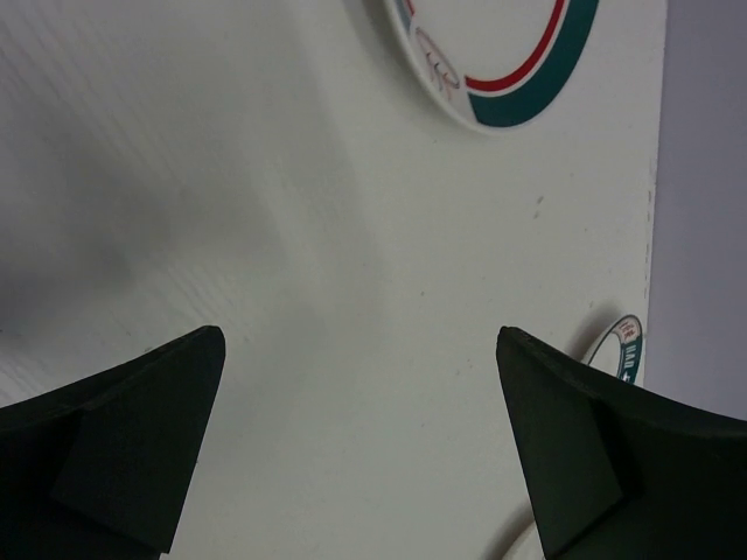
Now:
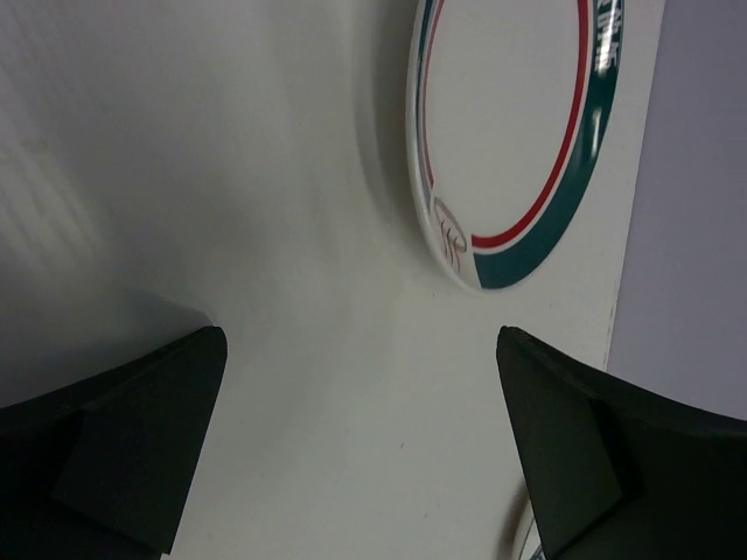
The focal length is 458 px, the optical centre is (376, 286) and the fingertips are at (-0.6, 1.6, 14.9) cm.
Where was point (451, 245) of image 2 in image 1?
[440, 78]
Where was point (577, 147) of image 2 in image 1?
out of view
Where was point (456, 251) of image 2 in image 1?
[448, 86]
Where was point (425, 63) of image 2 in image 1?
out of view
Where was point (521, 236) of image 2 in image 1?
[522, 81]
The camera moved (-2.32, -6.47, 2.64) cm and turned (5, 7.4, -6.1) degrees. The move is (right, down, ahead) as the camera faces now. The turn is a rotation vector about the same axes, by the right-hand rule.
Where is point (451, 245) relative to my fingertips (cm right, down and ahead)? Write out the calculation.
In image 1: (440, 78)
Lens distortion: small
Without the rotation = (440, 78) rotated by (-5, -7.4, 6.1) degrees = (398, 131)
Parallax in y = 131 - 245 = -114 px
Pixels from centre = 131 - 286 = -155 px
Depth = (focal length · move down - pixels from centre · move ahead) / parallax = (458 · (-6.47) - (-155) · 2.64) / (-114) = (-2963.26 - (-409.2)) / (-114) = -2554.06 / (-114) = 22.4 cm
Right of the camera = (x - centre x) · depth / focal length = (451 - 376) · 22.4 / 458 = 3.7 cm
Down from the camera = (y - centre y) · depth / focal length = (245 - 286) · 22.4 / 458 = -2.0 cm
Offset = (right, down, depth) - fingertips = (3.7, -2.0, 22.4) - (-0.6, 1.6, 14.9) = (4.3, -3.6, 7.5) cm
Between the fingers? no
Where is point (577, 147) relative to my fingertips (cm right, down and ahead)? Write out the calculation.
In image 1: out of view, so can't triangulate
Depth ≈ 29.2 cm
Right of the camera = (x - centre x) · depth / focal length = (577 - 376) · 29.2 / 458 = 12.8 cm
Down from the camera = (y - centre y) · depth / focal length = (147 - 286) · 29.2 / 458 = -8.9 cm
Offset = (right, down, depth) - fingertips = (12.8, -8.9, 29.2) - (-0.6, 1.6, 14.9) = (13.4, -10.5, 14.3) cm
Between the fingers? no
